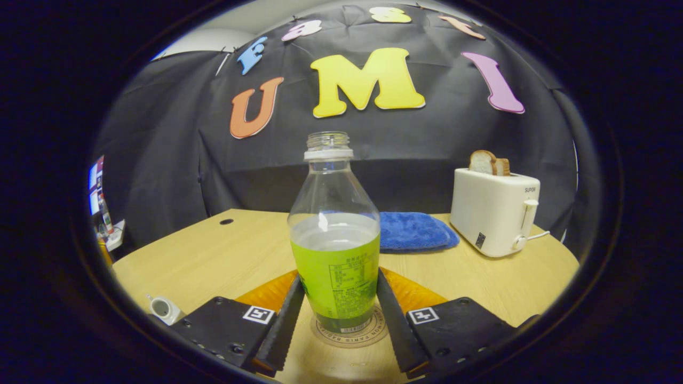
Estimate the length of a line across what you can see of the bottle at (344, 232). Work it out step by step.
True span ≈ 5.4 cm
Edges: (290, 232), (379, 232)
Span in the image = 379 - 290 = 89 px
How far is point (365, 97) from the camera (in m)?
0.438
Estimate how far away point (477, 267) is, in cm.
19.9
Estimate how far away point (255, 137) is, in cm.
60.4
